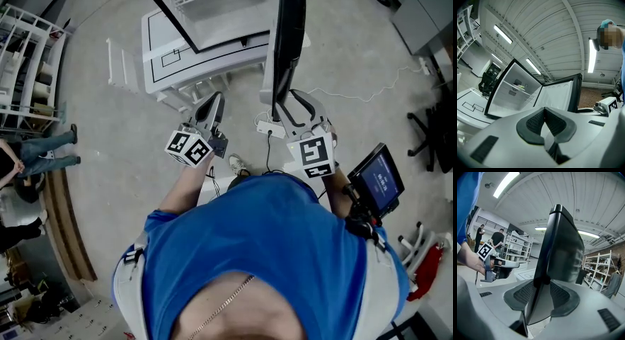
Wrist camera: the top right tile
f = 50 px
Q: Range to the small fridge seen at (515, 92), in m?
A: 0.56 metres
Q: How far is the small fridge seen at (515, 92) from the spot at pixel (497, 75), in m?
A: 6.41 metres
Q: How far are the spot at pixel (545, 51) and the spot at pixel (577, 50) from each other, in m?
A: 1.23 metres
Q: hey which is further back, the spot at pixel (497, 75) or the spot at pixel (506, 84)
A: the spot at pixel (497, 75)
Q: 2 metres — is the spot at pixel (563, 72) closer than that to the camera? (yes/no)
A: no
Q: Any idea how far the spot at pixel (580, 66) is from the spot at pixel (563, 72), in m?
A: 0.99 metres
